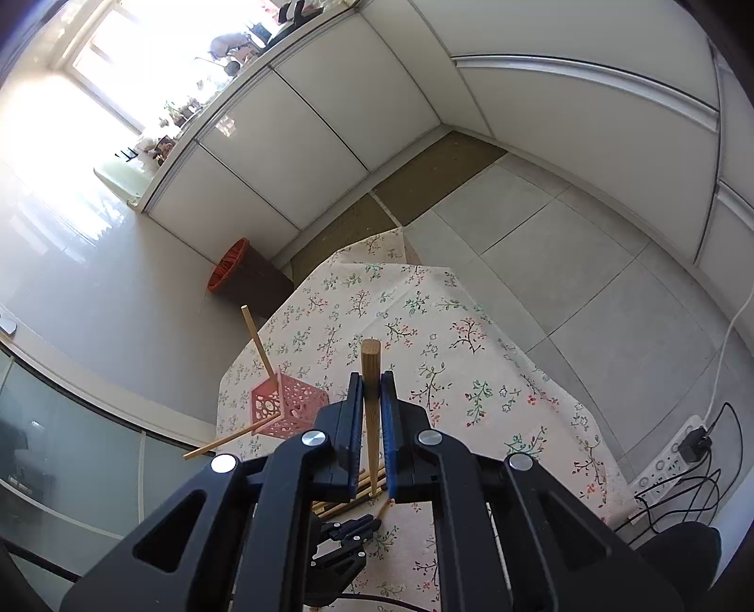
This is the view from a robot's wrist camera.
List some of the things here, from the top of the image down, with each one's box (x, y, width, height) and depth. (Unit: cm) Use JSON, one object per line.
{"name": "white kitchen cabinet", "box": [275, 15, 165, 155], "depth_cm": 83.6}
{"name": "white kitchen cabinet", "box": [202, 72, 165, 157], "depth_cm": 95.8}
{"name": "brown floor mat", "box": [375, 131, 131, 94], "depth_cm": 106.8}
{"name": "white kitchen cabinet", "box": [150, 146, 148, 117], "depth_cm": 102.9}
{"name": "brown floor mat", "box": [291, 194, 104, 93], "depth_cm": 115.9}
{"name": "brown trash bin", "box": [207, 238, 87, 80], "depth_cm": 102.3}
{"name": "pink plastic basket", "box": [250, 372, 79, 67], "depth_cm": 37.6}

